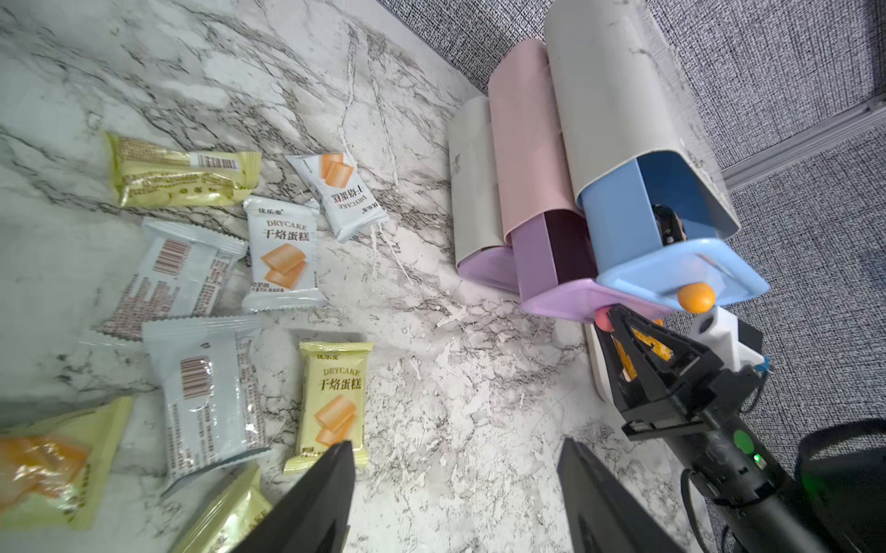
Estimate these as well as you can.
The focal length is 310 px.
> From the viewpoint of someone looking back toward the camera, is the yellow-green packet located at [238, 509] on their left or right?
right
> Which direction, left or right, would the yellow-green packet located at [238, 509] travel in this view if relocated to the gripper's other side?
right
